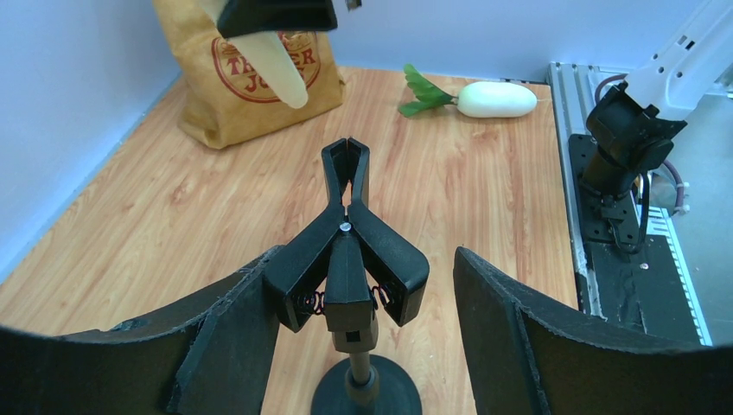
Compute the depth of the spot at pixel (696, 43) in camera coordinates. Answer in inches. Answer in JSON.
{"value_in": 14.1}

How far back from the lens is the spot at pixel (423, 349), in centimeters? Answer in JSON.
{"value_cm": 40.6}

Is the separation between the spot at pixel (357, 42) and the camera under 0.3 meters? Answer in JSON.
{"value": false}

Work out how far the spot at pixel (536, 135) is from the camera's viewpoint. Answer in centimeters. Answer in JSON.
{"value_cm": 60.5}

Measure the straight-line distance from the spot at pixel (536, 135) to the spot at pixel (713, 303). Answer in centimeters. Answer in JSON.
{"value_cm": 31.8}

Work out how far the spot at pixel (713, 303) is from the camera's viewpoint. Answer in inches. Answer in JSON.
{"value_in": 16.7}

